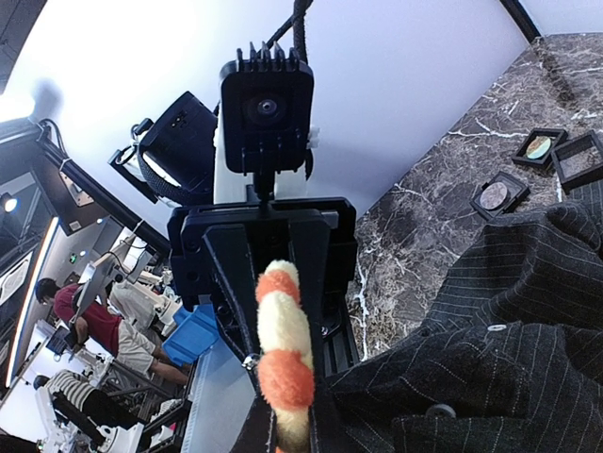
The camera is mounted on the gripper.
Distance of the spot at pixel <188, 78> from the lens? Around 0.594 m.
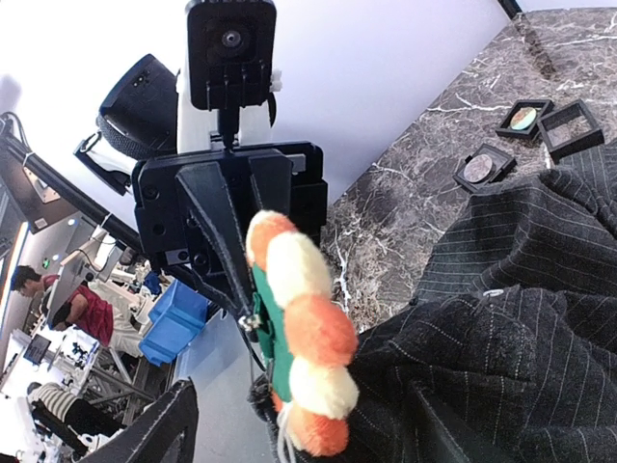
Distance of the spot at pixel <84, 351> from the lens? Around 2.608 m.
